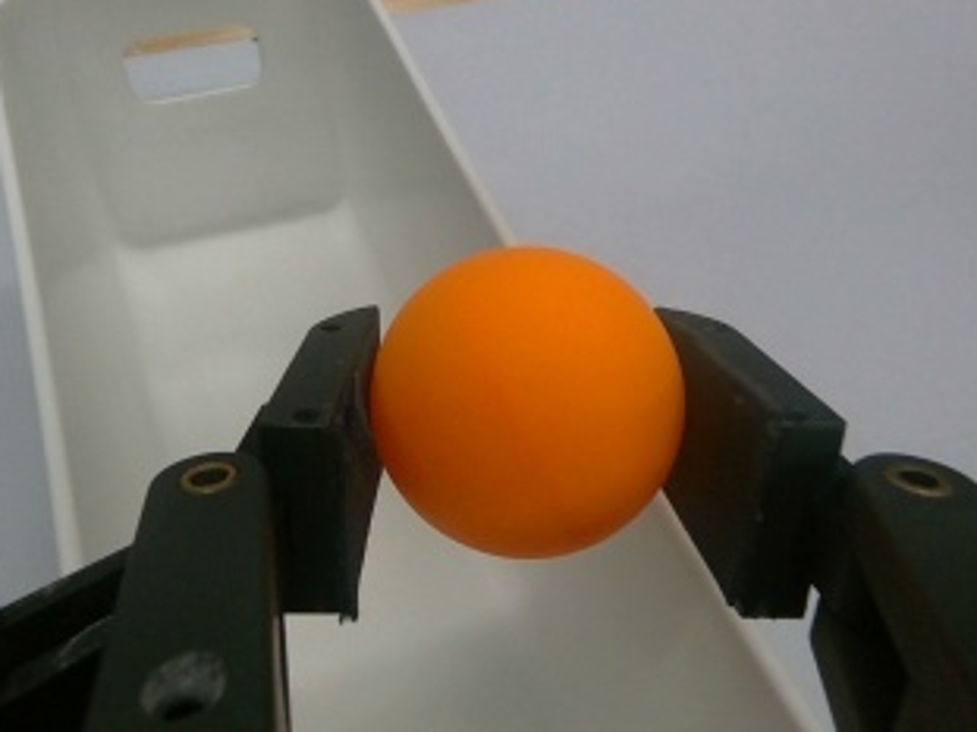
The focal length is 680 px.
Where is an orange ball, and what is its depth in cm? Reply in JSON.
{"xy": [526, 378], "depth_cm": 8.2}
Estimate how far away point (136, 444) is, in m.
0.20
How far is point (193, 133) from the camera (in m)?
0.23
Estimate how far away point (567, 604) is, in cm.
18.3
